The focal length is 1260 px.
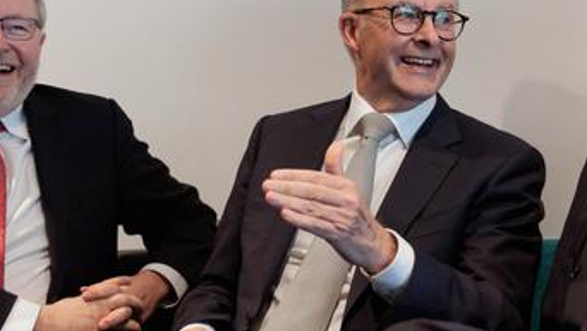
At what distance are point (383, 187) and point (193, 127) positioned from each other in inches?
33.8

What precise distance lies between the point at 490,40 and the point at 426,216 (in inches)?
26.0

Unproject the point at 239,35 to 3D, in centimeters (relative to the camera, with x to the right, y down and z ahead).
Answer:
(-13, -32, 311)

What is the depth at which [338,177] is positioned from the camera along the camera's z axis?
2013 mm

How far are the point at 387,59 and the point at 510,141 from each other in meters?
0.29

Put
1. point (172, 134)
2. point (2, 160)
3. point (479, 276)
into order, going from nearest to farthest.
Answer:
point (479, 276) < point (2, 160) < point (172, 134)

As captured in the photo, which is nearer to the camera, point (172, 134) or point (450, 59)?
point (450, 59)

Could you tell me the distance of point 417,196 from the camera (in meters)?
2.35

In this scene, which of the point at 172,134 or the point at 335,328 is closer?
the point at 335,328

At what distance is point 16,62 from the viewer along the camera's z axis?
2.66m

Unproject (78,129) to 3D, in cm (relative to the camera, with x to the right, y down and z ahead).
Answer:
(-46, -8, 275)

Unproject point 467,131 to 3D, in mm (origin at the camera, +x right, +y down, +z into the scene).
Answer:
(344, -68, 2475)

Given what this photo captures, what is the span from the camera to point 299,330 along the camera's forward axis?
7.57ft

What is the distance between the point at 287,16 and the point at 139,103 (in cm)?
45

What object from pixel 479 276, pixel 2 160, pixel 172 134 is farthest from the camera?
pixel 172 134

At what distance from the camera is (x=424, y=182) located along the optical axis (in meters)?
2.36

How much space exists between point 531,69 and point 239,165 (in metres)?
0.70

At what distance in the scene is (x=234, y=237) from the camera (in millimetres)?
2552

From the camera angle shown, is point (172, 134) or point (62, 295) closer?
point (62, 295)

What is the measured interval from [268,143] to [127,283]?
408 millimetres

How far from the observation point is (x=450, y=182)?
2.36 m

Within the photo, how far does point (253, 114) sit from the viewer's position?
10.2 ft

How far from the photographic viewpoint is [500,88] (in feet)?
9.28
